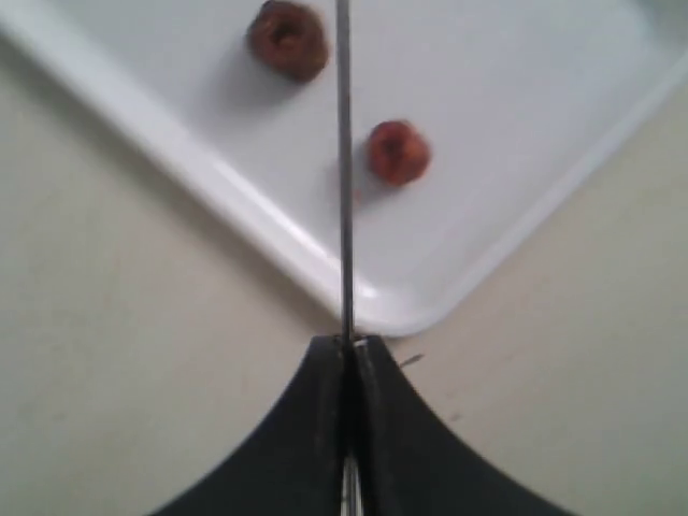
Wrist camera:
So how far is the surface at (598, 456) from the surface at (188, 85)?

233 millimeters

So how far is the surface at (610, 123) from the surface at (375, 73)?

94 millimeters

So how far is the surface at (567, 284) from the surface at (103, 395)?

199 millimeters

